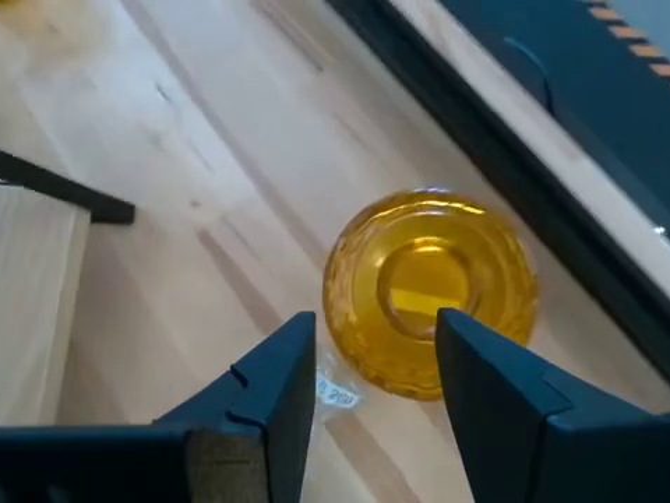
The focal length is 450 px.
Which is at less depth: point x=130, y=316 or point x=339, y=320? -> point x=339, y=320
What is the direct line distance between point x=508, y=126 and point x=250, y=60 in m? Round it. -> 0.15 meters
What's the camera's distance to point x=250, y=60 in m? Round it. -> 0.26 meters
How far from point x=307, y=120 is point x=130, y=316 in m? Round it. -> 0.15 meters
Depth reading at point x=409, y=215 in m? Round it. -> 0.14 meters
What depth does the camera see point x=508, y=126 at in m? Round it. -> 0.22 meters
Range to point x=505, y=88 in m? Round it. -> 0.23 meters
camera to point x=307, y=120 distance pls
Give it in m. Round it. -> 0.25 meters
